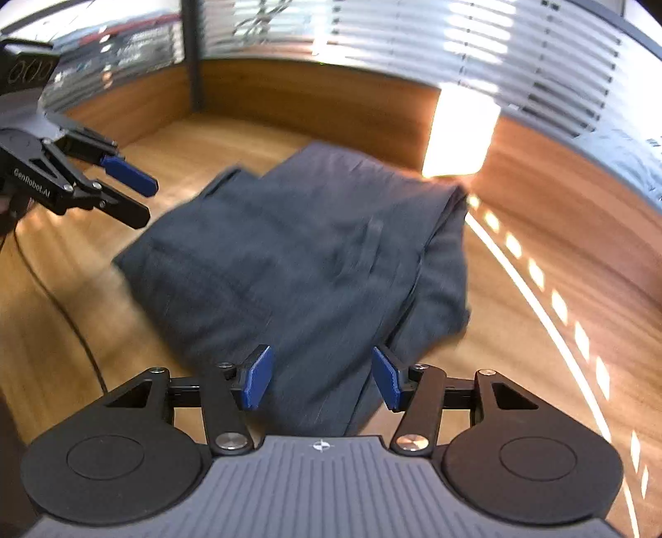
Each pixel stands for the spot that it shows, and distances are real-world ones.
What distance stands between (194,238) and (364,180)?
0.206 m

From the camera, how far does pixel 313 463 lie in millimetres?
48

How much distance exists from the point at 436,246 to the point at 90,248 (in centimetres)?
40.6

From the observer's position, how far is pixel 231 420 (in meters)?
0.061

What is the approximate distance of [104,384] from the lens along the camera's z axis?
0.197 metres

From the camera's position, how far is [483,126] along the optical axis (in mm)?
348

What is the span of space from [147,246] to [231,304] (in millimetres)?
97

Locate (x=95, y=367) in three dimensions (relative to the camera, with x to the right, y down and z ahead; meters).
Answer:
(-0.203, 0.085, 0.207)

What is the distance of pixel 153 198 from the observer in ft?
1.222

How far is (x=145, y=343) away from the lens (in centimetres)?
23.0

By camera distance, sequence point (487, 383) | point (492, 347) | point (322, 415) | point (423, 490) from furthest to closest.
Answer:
point (492, 347) → point (322, 415) → point (487, 383) → point (423, 490)

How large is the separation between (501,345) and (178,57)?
2.450 feet

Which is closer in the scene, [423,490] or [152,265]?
[423,490]

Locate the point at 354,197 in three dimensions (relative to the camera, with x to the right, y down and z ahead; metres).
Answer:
(0.035, -0.081, 0.323)

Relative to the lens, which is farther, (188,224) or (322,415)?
(188,224)

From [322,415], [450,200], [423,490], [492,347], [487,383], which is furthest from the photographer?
[450,200]

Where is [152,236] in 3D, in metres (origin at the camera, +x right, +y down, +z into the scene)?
(-0.148, -0.031, 0.236)

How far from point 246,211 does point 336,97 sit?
0.962 feet

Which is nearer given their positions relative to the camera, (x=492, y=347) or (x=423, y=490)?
(x=423, y=490)

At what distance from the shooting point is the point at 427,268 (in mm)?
264

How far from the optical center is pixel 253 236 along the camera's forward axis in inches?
10.43

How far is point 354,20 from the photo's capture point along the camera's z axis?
0.341m

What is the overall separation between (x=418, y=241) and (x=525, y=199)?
0.246 meters
